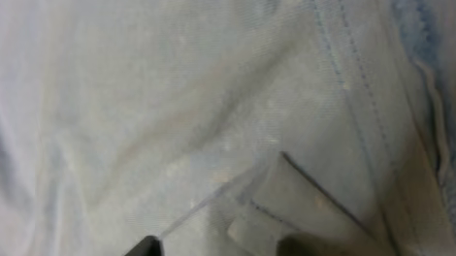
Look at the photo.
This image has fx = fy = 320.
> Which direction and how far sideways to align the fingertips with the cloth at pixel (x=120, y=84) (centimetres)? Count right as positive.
-4.3
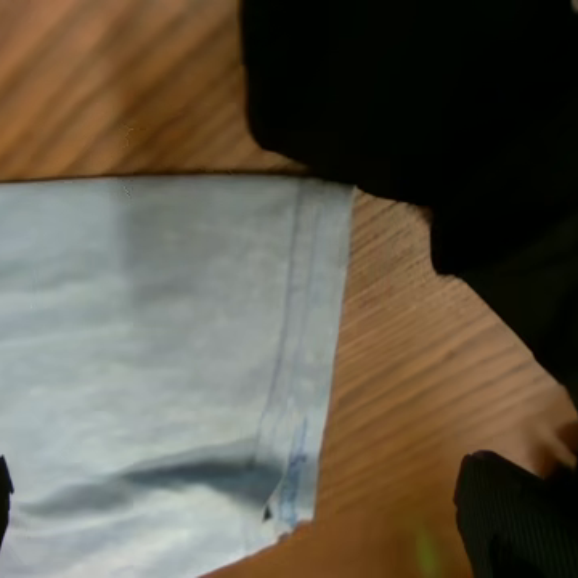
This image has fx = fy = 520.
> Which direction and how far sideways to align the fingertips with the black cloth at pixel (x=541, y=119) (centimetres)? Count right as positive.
7.9
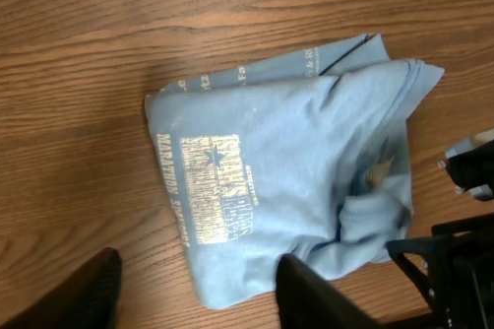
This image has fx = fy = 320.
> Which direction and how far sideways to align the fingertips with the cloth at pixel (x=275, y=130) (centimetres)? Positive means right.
6.1
